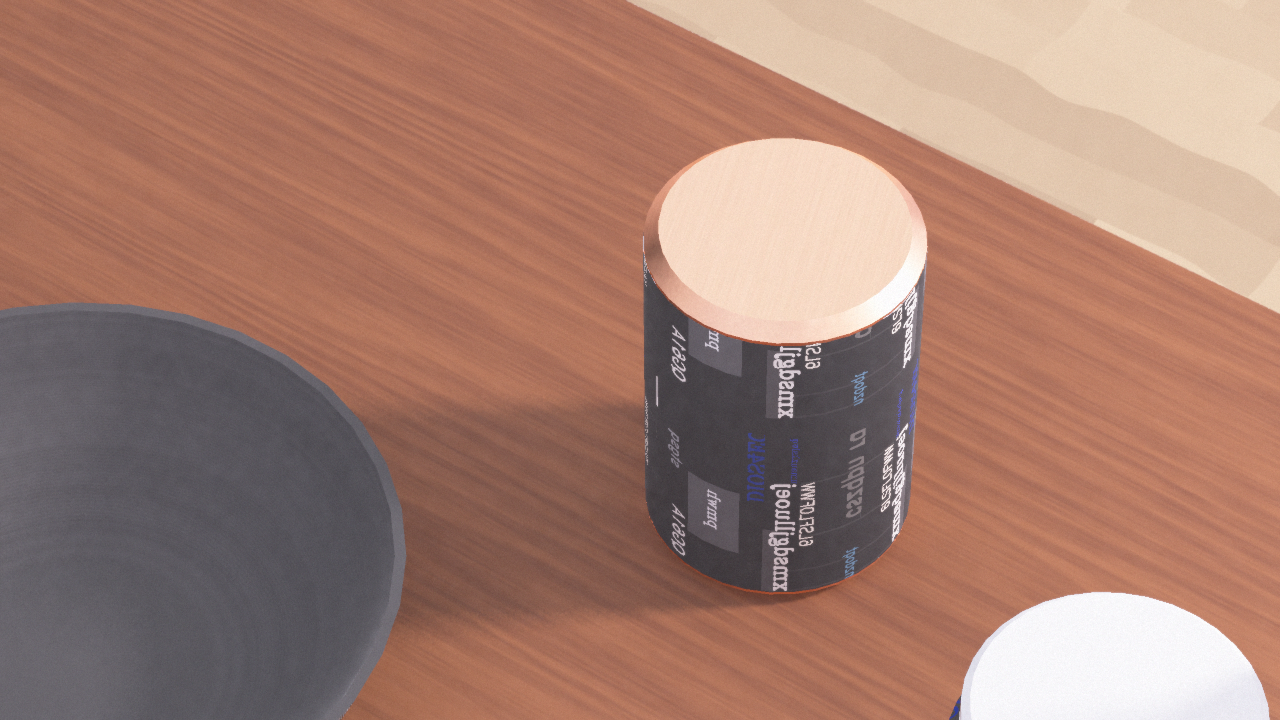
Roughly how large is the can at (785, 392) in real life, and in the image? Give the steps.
True span ≈ 12.6 cm
Edge pixels: (785, 139), (785, 593)
Span in the image = 593 − 139 = 454 px
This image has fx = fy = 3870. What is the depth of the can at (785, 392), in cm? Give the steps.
Distance from the camera = focal length × true span / span in the image = 3870 × 12.6 / 454 = 107.4 cm
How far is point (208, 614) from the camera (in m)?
1.055
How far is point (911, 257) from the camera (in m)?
0.998
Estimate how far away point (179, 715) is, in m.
1.032
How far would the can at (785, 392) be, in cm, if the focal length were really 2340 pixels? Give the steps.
Distance from the camera = focal length × true span / span in the image = 2340 × 12.6 / 454 = 64.9 cm
